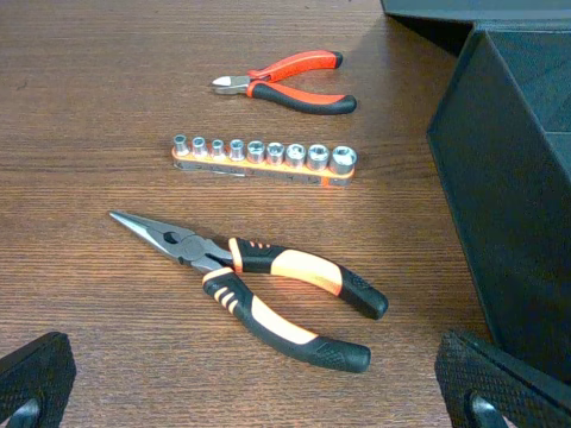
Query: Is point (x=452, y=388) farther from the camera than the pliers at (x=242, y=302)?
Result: no
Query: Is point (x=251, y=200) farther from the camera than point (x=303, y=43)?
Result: no
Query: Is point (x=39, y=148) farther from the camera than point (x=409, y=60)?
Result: no
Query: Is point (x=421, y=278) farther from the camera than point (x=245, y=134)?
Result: no
